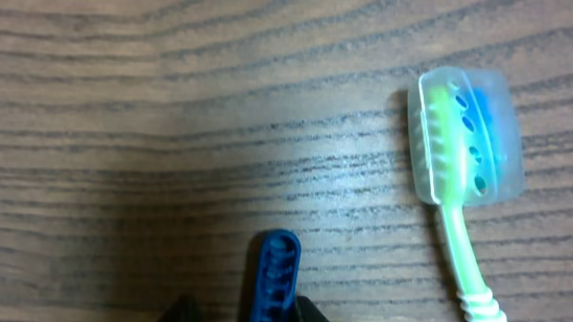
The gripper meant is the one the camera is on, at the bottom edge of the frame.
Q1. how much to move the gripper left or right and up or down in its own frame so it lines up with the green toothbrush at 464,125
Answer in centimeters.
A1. Right by 5.5 cm; up by 5.0 cm

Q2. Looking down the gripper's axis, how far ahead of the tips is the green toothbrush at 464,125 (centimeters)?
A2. 1.0 cm

